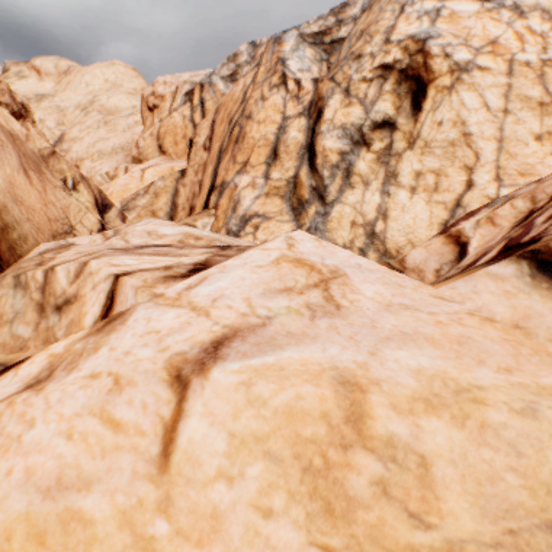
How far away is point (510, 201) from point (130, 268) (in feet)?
19.9

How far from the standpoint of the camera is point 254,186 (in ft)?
56.7

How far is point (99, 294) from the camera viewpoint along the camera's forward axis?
19.7 ft

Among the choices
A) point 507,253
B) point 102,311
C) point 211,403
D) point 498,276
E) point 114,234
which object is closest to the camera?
point 211,403

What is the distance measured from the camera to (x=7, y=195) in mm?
9888

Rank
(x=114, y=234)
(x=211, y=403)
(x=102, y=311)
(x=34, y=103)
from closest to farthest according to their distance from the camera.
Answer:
(x=211, y=403) < (x=102, y=311) < (x=114, y=234) < (x=34, y=103)

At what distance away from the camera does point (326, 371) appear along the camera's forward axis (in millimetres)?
3949

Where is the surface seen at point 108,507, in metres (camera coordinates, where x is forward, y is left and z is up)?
(3.52, 1.21, -1.68)

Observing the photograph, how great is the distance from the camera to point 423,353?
408cm

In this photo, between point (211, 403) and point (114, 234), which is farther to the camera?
point (114, 234)

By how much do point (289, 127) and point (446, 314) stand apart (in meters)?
14.2

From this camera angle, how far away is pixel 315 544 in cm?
324

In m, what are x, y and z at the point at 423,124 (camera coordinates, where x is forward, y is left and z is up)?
(14.68, -4.80, 4.94)

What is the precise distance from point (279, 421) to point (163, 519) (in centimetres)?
105

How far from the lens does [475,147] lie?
13917mm

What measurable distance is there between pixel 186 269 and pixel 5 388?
2378 millimetres

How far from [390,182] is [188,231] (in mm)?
8119

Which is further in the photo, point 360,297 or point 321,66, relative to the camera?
point 321,66

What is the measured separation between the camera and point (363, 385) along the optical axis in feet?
12.4

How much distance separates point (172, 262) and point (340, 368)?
3297mm

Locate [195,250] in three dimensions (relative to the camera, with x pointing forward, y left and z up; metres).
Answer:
(6.97, 1.18, 0.39)

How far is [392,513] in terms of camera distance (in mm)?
3275

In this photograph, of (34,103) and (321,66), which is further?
(34,103)
